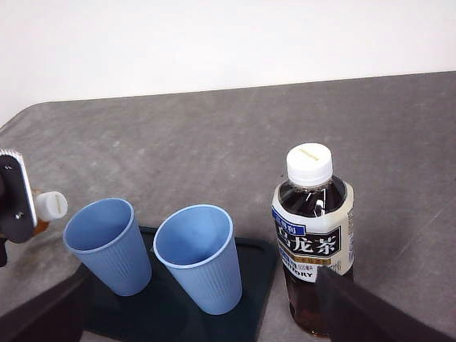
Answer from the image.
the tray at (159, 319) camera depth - 41.8 centimeters
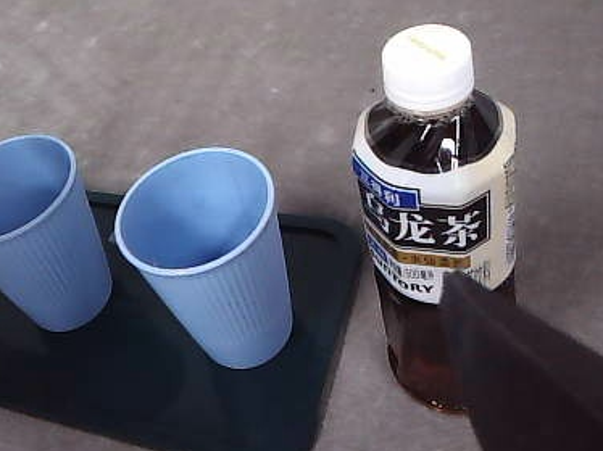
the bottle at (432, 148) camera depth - 25.8 centimeters
